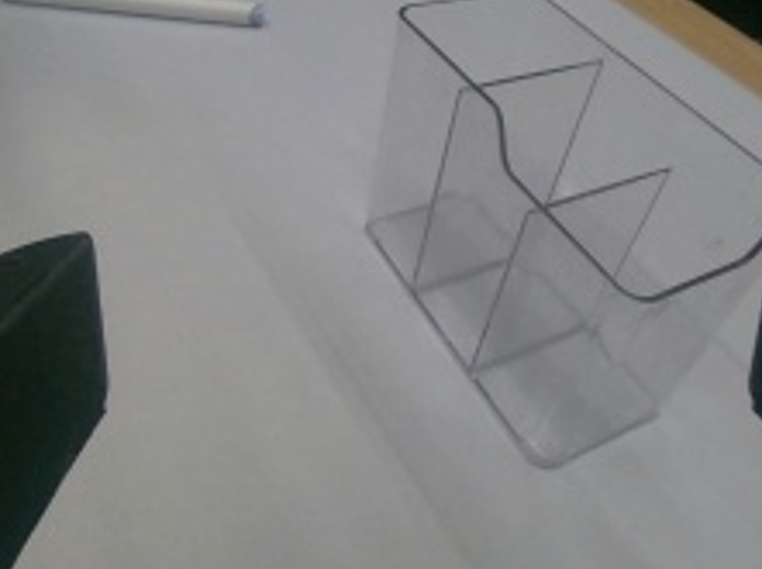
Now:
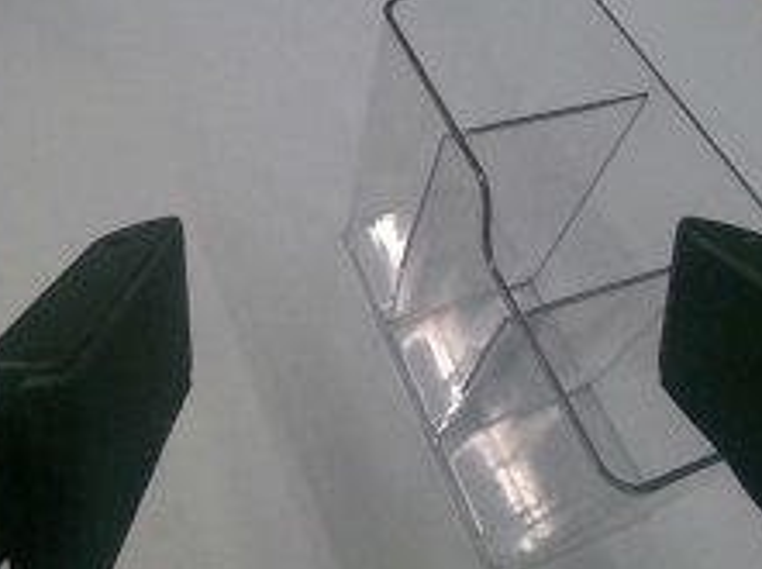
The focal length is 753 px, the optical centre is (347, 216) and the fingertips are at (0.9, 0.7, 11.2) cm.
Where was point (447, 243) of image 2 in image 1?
[468, 182]
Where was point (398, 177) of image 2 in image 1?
[417, 150]
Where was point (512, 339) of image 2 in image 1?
[537, 225]
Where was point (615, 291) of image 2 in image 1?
[621, 187]
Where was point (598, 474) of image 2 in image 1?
[620, 296]
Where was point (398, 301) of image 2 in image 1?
[422, 267]
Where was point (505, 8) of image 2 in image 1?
[487, 11]
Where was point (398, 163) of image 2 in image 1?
[416, 138]
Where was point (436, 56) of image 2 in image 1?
[444, 40]
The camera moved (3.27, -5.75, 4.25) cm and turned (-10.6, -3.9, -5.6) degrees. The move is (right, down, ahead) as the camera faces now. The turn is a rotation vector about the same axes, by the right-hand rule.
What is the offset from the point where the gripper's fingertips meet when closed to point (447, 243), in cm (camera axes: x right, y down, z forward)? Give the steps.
Same point in image 1: (468, 182)
Lens distortion: small
Corrected for the turn = (468, 182) rotated by (10.6, 3.9, 5.6) degrees = (535, 53)
Disparity in y = 53 - 243 = -190 px
Pixels from centre = 53 - 216 = -163 px
Depth = (focal length * move down - pixels from centre * move ahead) / disparity = (753 * (-5.75) - (-163) * 4.25) / (-190) = (-4329.75 - (-692.75)) / (-190) = -3637 / (-190) = 19.1 cm
Right of the camera = (x - centre x) * depth / focal length = (447 - 347) * 19.1 / 753 = 2.5 cm
Down from the camera = (y - centre y) * depth / focal length = (243 - 216) * 19.1 / 753 = 0.7 cm
From the fingertips = (right, down, depth) - fingertips = (2.5, 0.7, 19.1) - (0.9, 0.7, 11.2) = (1.6, 0.0, 7.9) cm
Is that point where the fingertips would close? no
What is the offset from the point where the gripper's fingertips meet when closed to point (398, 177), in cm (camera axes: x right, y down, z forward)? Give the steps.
Same point in image 1: (417, 150)
Lens distortion: small
Corrected for the turn = (417, 150) rotated by (10.6, 3.9, 5.6) degrees = (486, 15)
Disparity in y = 15 - 177 = -162 px
Pixels from centre = 15 - 216 = -201 px
Depth = (focal length * move down - pixels from centre * move ahead) / disparity = (753 * (-5.75) - (-201) * 4.25) / (-162) = (-4329.75 - (-854.25)) / (-162) = -3475.5 / (-162) = 21.5 cm
Right of the camera = (x - centre x) * depth / focal length = (398 - 347) * 21.5 / 753 = 1.5 cm
Down from the camera = (y - centre y) * depth / focal length = (177 - 216) * 21.5 / 753 = -1.1 cm
From the fingertips = (right, down, depth) - fingertips = (1.5, -1.1, 21.5) - (0.9, 0.7, 11.2) = (0.6, -1.8, 10.3) cm
Is that point where the fingertips would close? no
